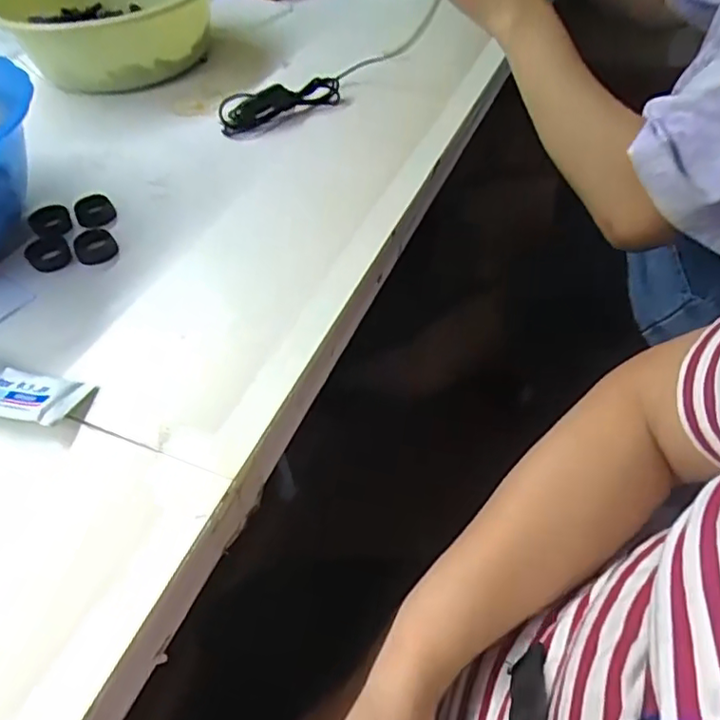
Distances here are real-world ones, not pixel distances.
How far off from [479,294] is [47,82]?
697 mm

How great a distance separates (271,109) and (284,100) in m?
0.02

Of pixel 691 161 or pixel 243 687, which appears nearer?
pixel 691 161

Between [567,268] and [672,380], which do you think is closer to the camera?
[672,380]

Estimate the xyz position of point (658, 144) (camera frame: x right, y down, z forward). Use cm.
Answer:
(20.8, -15.0, 41.0)

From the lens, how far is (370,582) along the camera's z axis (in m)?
0.52

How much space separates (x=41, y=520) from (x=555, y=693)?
0.27 metres

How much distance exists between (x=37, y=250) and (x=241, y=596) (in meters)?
0.32

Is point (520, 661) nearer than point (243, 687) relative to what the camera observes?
Yes

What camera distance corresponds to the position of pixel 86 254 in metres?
0.42

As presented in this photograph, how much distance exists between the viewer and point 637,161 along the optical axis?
0.41 m

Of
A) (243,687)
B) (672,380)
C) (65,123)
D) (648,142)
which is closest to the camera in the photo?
(672,380)

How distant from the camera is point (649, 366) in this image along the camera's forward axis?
353 millimetres

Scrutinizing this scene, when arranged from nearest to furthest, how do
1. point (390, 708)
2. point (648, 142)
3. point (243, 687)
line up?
point (390, 708)
point (648, 142)
point (243, 687)

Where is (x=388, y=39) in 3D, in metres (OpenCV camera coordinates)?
(0.037, -0.423, 0.775)

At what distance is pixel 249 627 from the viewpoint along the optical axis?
491mm

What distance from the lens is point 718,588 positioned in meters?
0.22

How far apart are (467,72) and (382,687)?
1.943 ft

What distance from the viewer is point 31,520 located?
0.31 metres

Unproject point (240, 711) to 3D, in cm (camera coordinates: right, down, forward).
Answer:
(-9.4, 27.8, 46.3)

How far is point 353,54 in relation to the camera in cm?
91.5

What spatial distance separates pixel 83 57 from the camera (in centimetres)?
59.7

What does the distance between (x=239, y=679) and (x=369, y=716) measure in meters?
0.21
